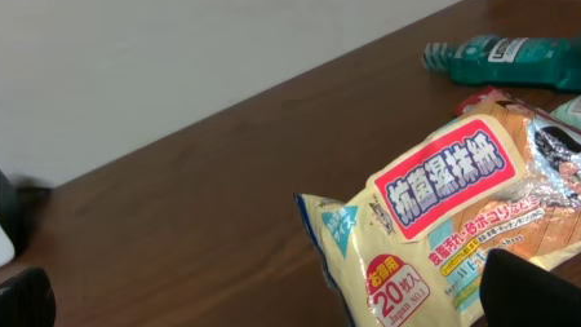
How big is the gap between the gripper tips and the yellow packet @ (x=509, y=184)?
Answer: 22.4 centimetres
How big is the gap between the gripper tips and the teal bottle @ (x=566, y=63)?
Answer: 41.6 centimetres
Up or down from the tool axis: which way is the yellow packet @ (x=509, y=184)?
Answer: down
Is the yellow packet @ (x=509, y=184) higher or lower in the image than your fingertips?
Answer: higher
